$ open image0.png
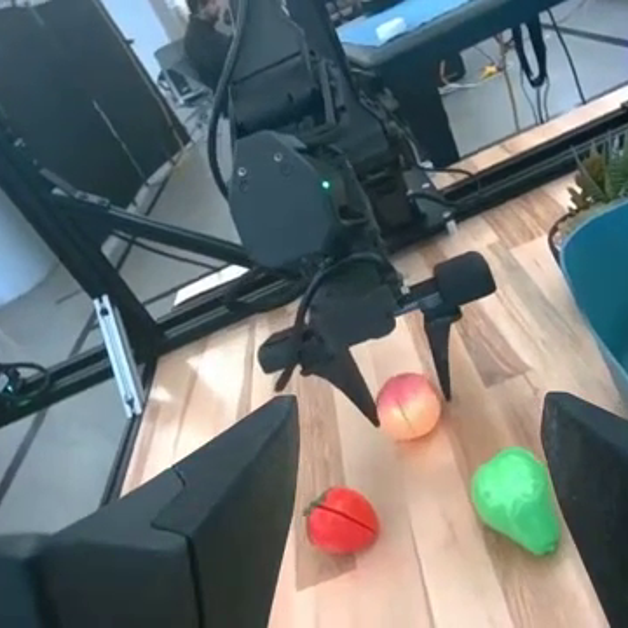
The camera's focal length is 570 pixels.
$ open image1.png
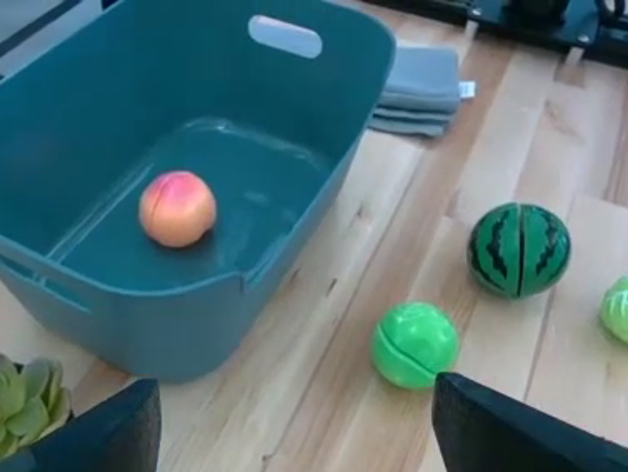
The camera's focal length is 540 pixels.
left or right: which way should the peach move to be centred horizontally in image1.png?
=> Right
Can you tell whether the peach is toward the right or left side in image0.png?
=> Right
